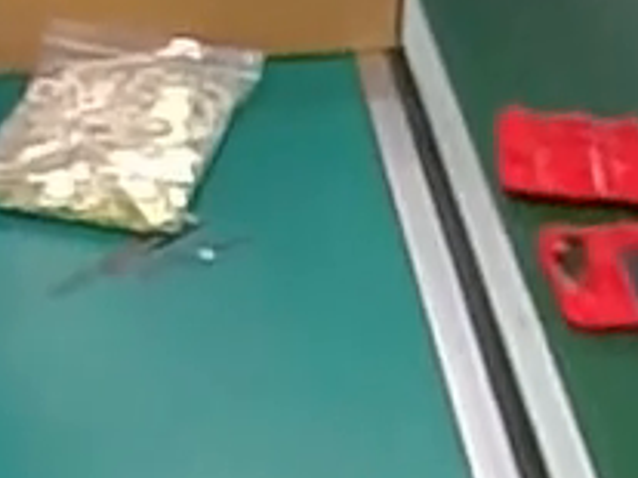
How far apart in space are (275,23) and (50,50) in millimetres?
107

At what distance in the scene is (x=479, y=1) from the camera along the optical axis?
1027 mm

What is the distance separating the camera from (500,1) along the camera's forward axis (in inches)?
40.74

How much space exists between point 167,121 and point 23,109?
73mm

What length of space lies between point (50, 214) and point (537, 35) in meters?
0.42

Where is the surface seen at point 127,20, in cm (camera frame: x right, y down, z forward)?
(-8.8, -10.2, 83.7)

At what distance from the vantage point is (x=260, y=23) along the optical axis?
33.15 inches

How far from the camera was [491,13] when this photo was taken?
40.86 inches

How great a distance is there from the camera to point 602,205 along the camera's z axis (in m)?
0.76

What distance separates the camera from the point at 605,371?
2.281 feet

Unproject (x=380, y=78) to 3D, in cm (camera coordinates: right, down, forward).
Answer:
(2.9, -7.6, 86.8)

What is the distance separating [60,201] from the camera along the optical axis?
2.370 ft

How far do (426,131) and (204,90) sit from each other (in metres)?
0.10

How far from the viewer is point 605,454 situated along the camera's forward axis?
69.5cm

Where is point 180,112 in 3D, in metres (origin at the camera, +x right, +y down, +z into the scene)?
(-0.058, -0.053, 0.754)

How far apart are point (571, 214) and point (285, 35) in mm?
174

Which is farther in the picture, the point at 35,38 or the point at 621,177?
the point at 35,38

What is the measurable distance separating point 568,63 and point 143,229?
433mm

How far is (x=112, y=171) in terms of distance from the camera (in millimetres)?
719
